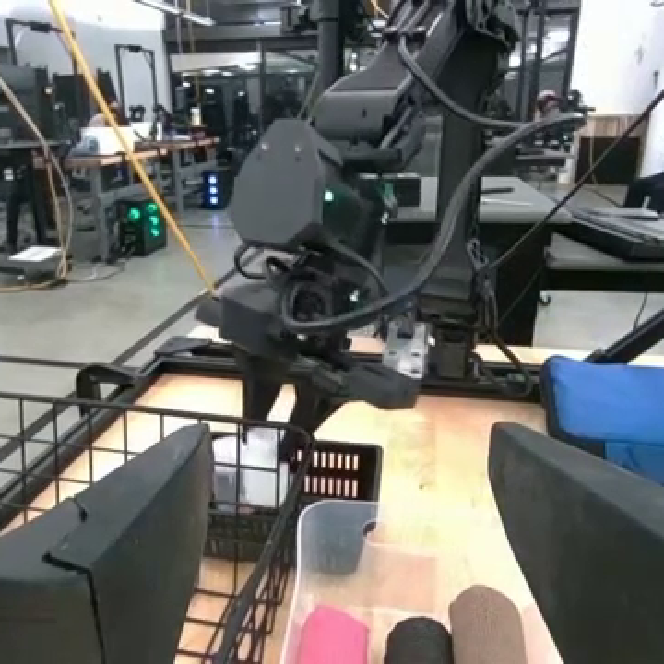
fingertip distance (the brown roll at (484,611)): 28 centimetres
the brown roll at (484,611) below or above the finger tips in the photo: below
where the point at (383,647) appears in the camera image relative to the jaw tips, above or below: below
